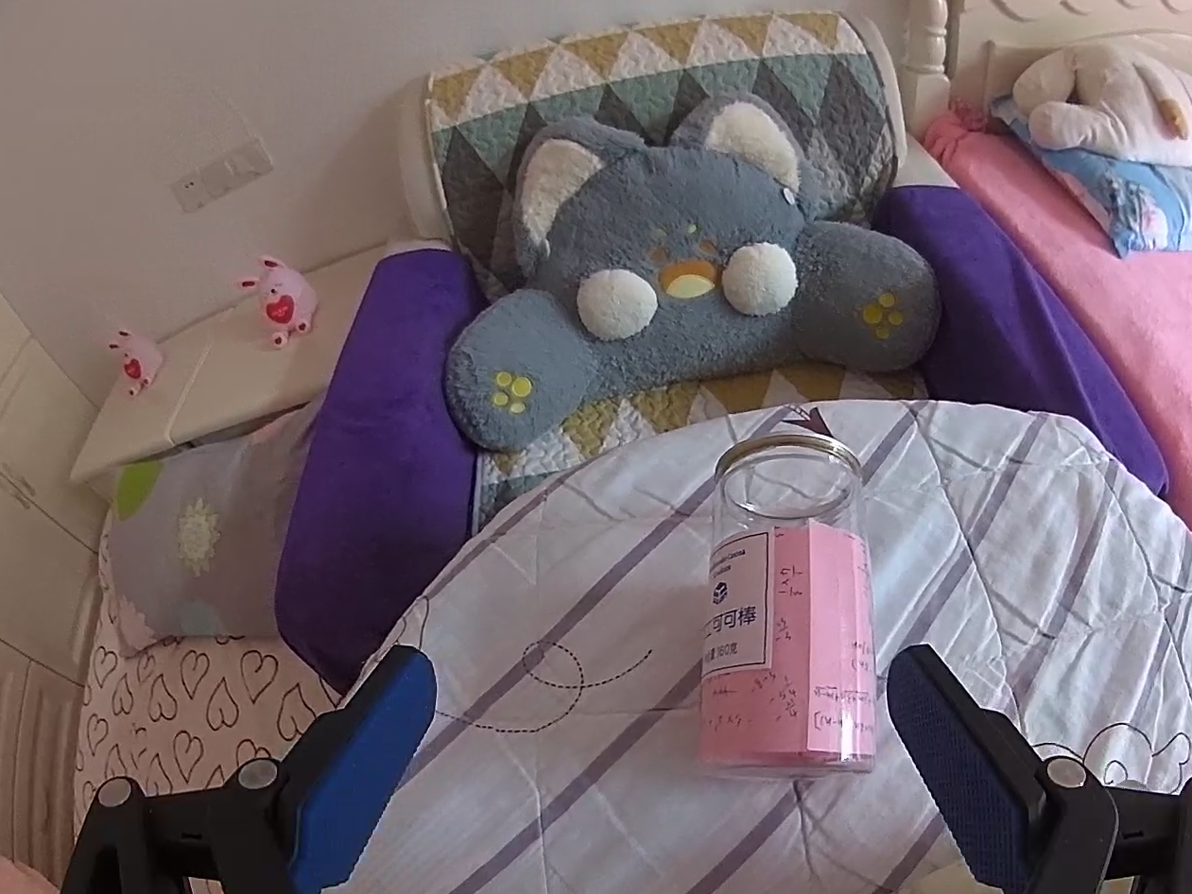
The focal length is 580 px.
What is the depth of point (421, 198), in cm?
73.1
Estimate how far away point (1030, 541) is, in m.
0.256
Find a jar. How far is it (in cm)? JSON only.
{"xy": [788, 635], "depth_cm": 19.2}
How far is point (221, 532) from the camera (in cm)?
71.9
